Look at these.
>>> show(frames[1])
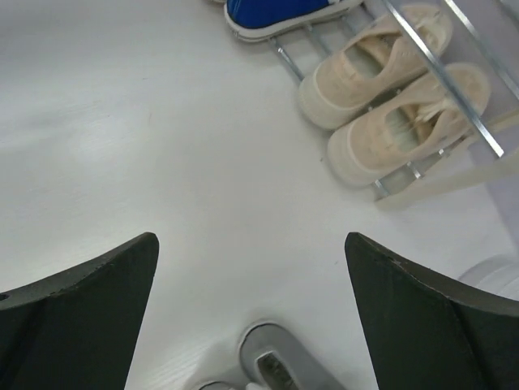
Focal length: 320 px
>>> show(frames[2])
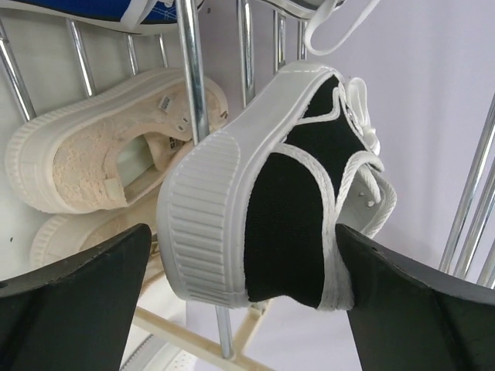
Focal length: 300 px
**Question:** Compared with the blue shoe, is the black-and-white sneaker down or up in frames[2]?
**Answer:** Down.

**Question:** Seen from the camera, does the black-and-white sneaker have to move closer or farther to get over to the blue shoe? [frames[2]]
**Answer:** Farther.

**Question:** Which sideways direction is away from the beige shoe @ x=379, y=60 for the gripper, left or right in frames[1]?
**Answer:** Left.

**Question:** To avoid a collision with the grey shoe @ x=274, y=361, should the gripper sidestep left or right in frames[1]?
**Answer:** Left.

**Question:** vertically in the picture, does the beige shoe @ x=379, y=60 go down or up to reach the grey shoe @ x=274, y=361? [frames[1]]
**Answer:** Down.

